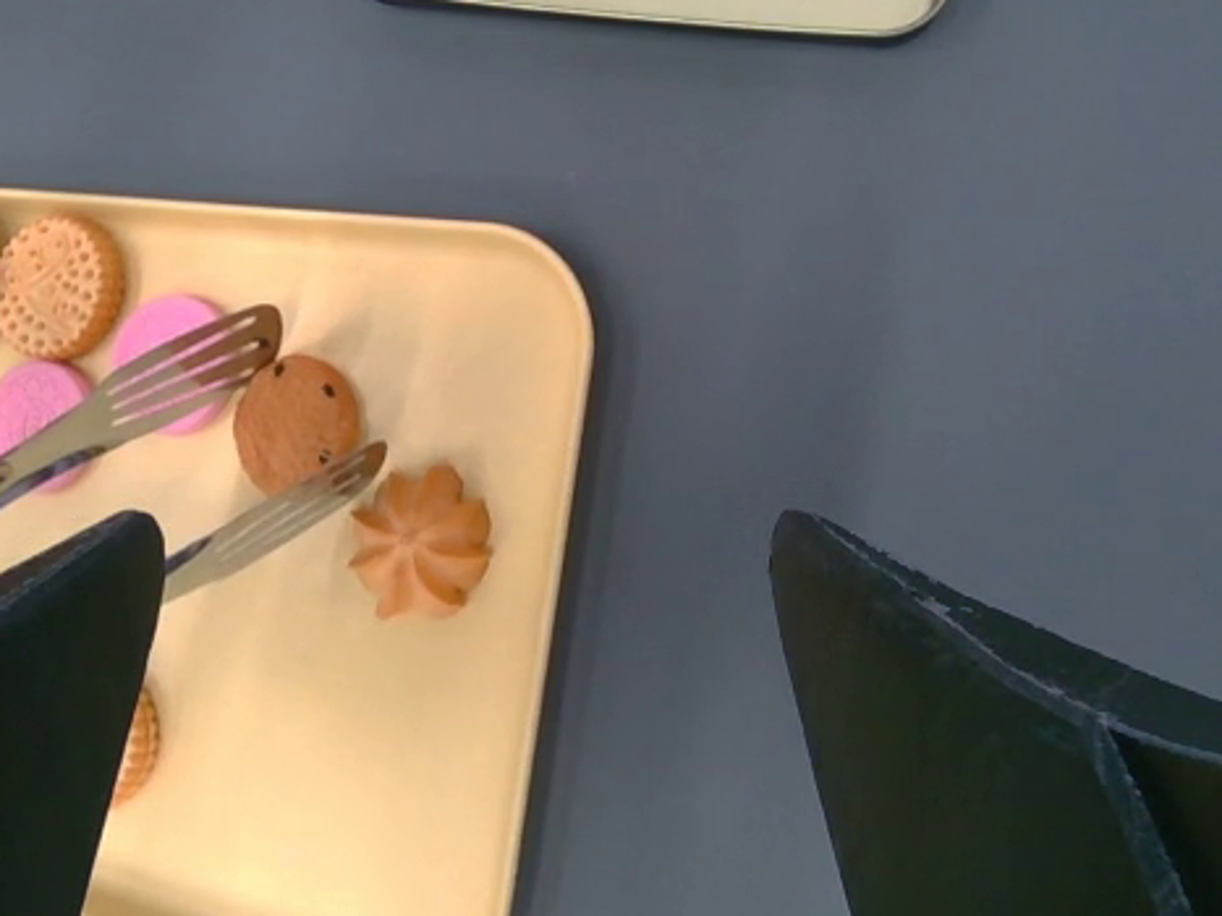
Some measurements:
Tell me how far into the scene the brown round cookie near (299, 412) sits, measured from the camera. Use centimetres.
30.4
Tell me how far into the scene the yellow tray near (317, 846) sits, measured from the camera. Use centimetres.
29.5
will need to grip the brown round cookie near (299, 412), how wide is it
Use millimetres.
38
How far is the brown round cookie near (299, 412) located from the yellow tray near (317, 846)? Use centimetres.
12.6
